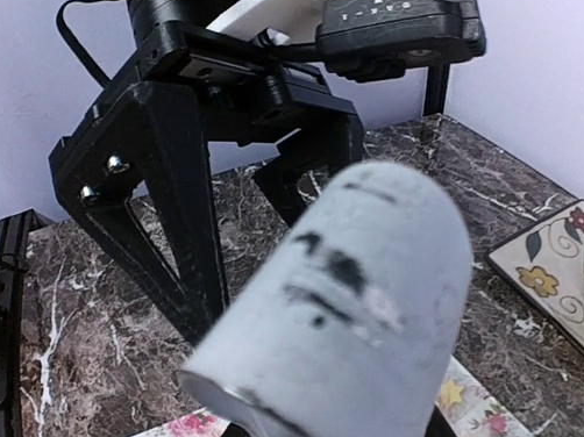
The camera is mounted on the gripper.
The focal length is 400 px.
from the fingertips, is the floral tray at column 540, row 259 under 60 cm away
Return a boolean. Answer: True
